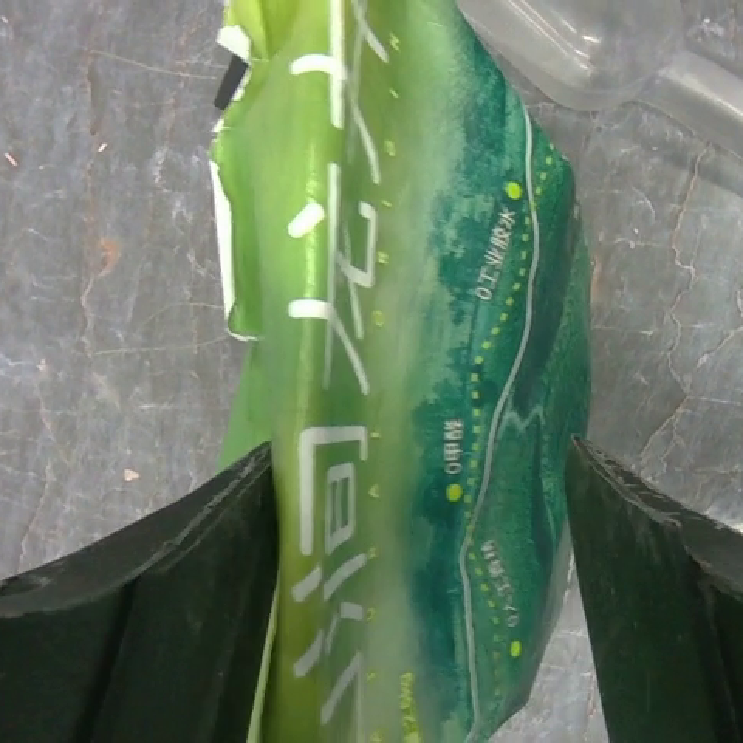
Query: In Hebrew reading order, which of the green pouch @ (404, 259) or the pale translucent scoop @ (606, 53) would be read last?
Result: the green pouch
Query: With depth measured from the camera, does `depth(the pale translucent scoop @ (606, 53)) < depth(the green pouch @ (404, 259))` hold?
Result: no
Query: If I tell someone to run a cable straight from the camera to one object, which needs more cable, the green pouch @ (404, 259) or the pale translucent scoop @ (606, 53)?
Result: the pale translucent scoop
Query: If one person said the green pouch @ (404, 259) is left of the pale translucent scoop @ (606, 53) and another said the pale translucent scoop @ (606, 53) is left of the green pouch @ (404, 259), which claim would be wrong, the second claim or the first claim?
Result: the second claim
